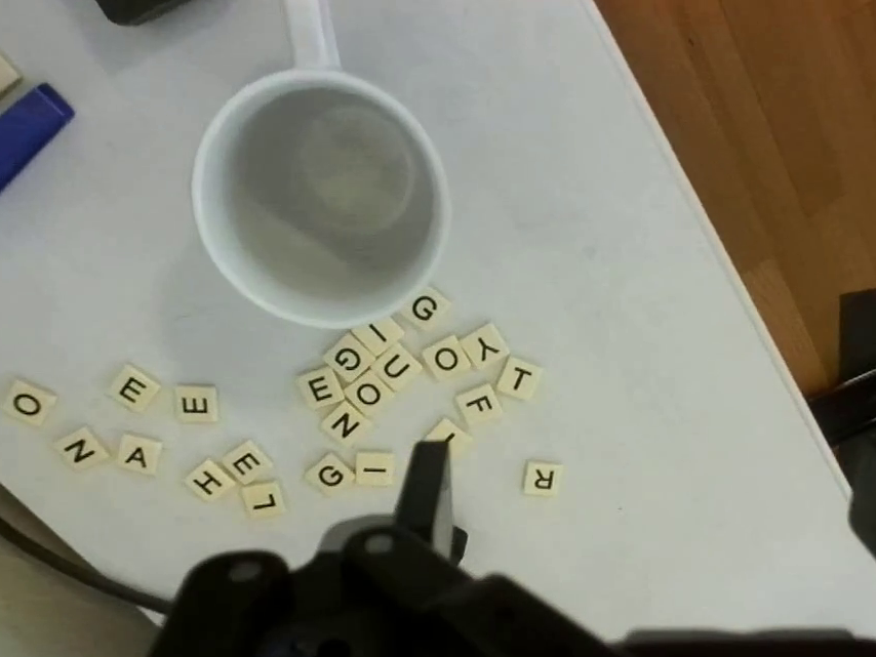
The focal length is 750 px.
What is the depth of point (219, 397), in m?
0.367
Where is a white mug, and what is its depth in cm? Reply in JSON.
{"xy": [321, 201], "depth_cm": 33.0}
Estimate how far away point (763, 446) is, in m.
0.405
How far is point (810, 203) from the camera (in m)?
1.002
